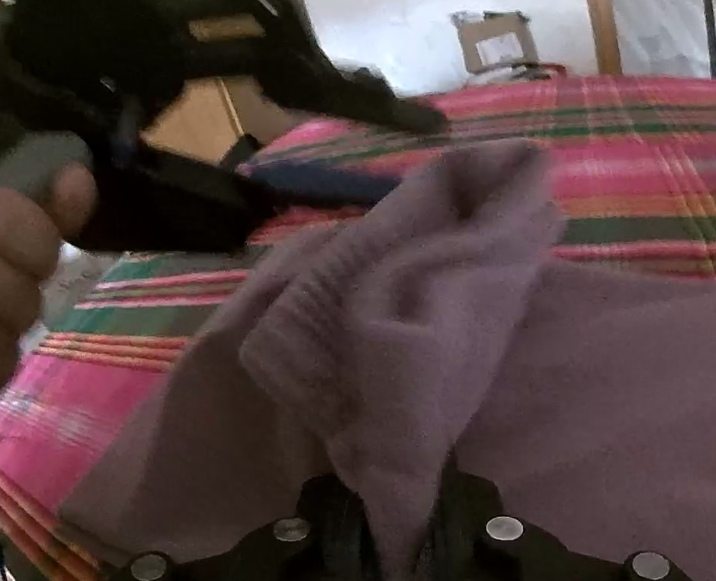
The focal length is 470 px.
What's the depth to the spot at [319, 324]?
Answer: 11.5 cm
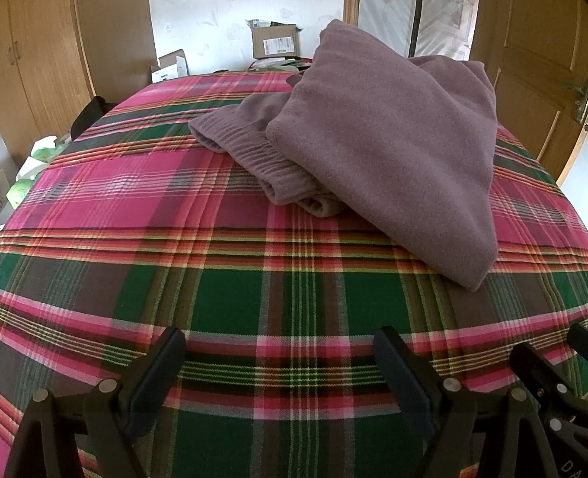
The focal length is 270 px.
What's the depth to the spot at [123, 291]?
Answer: 15.2 cm
